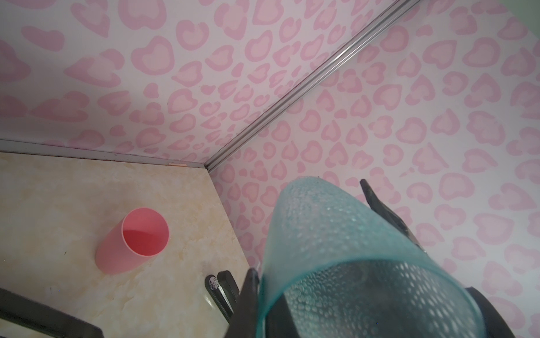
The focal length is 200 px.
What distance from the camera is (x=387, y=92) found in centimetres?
59.8

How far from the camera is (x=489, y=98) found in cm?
52.4

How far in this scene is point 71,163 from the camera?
0.354m

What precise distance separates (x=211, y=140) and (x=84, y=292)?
1.525 feet

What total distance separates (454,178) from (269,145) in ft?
1.746

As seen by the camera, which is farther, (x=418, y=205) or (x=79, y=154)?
(x=418, y=205)

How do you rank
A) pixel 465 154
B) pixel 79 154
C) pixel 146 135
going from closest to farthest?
pixel 79 154
pixel 146 135
pixel 465 154

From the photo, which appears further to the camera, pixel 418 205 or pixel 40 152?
pixel 418 205

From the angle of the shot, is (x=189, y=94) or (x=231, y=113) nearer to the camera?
(x=189, y=94)

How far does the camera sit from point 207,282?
0.472 metres

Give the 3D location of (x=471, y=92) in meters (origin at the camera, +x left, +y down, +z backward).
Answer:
(-0.523, -0.187, -0.535)

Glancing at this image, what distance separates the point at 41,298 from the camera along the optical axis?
0.244 meters

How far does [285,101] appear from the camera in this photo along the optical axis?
0.674m

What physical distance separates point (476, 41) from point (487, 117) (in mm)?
187

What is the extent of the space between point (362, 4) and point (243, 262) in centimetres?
76.7

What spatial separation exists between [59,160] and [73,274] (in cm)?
19.7

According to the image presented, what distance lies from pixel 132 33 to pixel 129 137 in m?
0.241

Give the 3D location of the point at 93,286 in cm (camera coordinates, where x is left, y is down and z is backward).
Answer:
(28.2, 17.4, -29.4)

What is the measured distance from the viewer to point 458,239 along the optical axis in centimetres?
53.6

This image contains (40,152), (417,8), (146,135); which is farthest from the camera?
(417,8)

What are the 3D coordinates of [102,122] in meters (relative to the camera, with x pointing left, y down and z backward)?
(0.344, -0.089, -0.379)

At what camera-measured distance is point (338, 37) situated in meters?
0.570

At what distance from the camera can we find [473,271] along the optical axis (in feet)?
1.717
